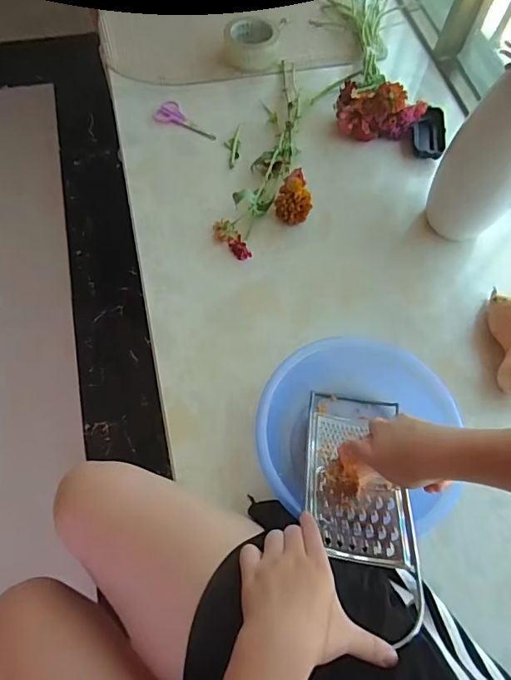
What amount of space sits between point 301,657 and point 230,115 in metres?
0.777

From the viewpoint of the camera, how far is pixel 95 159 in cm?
128.5

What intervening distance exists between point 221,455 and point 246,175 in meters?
0.449

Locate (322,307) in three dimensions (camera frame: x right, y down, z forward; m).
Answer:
(0.095, -0.047, 0.669)

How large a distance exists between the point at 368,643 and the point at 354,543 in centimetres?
9.9

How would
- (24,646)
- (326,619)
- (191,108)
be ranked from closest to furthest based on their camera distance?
1. (326,619)
2. (24,646)
3. (191,108)

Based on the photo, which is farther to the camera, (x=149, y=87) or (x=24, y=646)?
(x=149, y=87)

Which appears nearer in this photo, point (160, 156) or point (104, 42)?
point (160, 156)

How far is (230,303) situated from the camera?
0.673 metres

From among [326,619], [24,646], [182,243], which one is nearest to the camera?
[326,619]

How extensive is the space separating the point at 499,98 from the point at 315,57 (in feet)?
1.577

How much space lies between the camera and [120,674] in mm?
474

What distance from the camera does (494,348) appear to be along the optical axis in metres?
0.636

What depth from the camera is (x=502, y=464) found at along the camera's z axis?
334 mm

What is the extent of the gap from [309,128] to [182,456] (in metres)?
0.576

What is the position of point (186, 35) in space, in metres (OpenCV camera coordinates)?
(-0.131, -0.575, 0.890)

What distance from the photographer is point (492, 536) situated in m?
0.545

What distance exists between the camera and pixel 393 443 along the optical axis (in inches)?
16.69

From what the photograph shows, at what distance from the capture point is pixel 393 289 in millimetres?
685

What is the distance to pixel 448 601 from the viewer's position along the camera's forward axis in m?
0.528

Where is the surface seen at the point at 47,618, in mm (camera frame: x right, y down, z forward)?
(-215, 289, 489)

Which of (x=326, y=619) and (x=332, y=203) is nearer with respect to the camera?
(x=326, y=619)

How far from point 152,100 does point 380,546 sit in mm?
767
